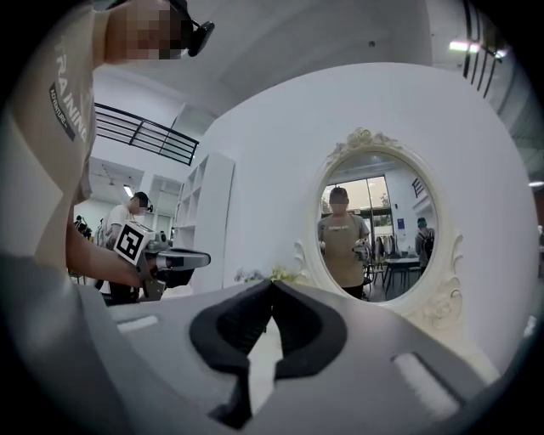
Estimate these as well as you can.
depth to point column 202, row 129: 3969 mm
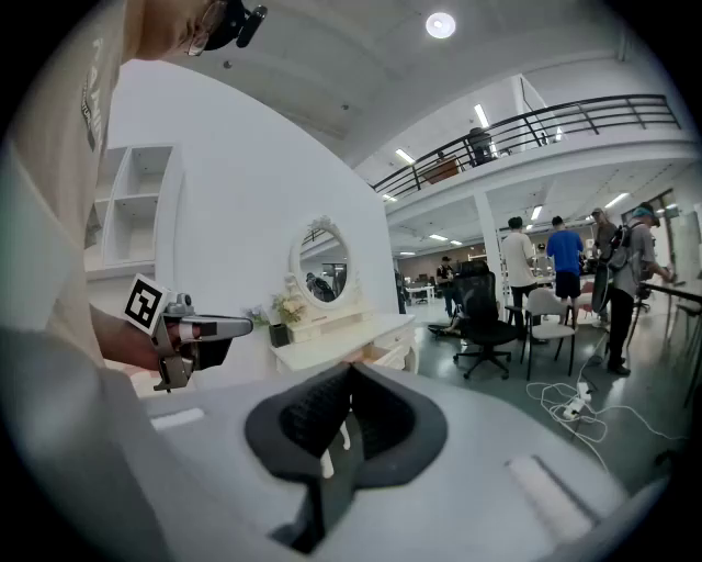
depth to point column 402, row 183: 3799 mm
